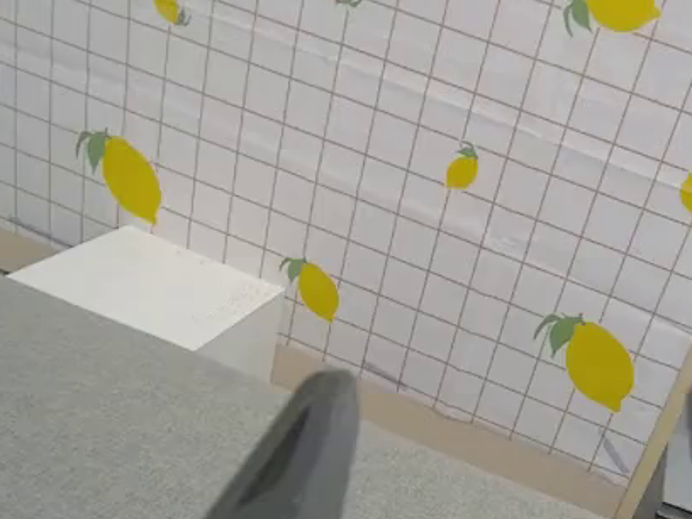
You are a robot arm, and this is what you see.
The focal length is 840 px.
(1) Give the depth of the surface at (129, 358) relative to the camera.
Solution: Approx. 459 millimetres
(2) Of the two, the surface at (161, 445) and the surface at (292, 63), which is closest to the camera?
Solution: The surface at (161, 445)
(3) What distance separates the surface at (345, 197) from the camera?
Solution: Approx. 934 millimetres
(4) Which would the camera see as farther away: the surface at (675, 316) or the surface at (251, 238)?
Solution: The surface at (251, 238)
